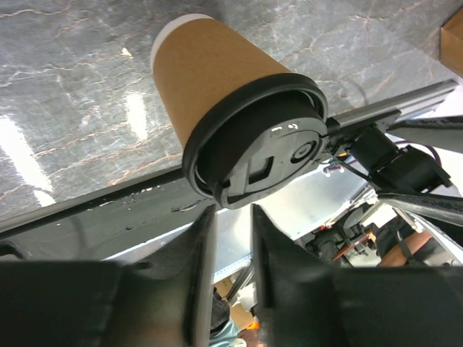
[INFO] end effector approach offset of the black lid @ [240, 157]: 7 mm
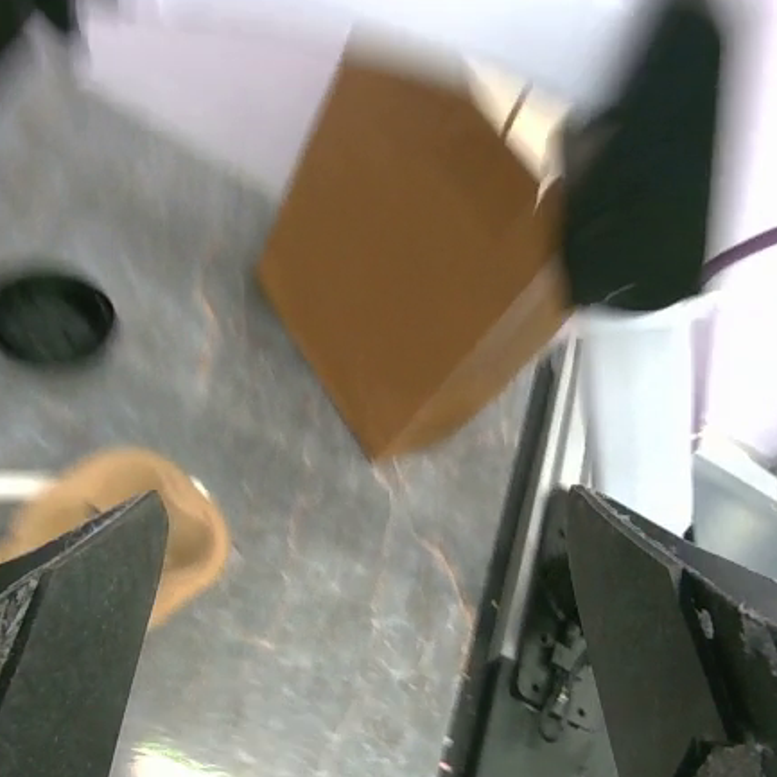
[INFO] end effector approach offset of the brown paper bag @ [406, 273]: 298 mm
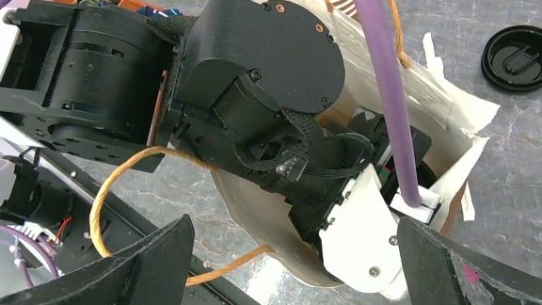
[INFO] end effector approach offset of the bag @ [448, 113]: 107 mm
